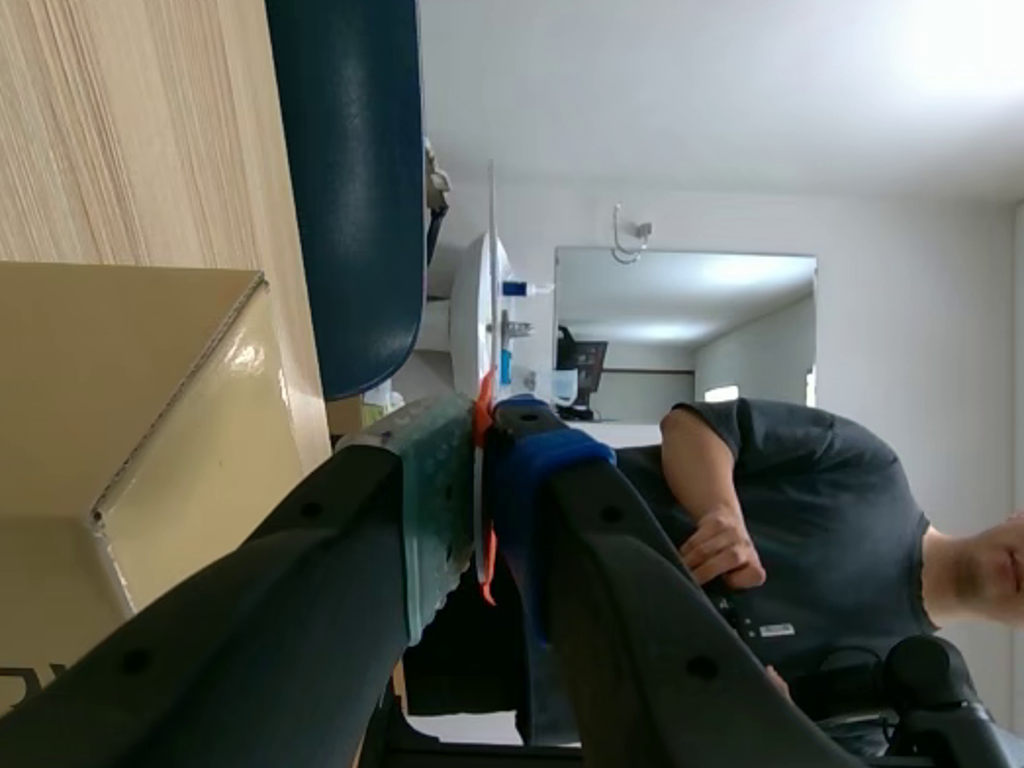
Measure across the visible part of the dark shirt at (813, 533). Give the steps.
True size ≈ 36.0 cm
Edges: (800, 406), (827, 659)
Size in pixels = √((827 - 800)² + (659 - 406)²) = 254 px
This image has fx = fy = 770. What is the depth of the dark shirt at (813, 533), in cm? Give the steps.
Depth = focal length × true size / size in pixels = 770 × 36.0 / 254 = 109.1 cm
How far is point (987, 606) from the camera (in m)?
1.069
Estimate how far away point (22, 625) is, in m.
0.141
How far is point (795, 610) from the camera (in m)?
1.065
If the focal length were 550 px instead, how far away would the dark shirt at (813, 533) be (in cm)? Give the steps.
Depth = focal length × true size / size in pixels = 550 × 36.0 / 254 = 78.0 cm
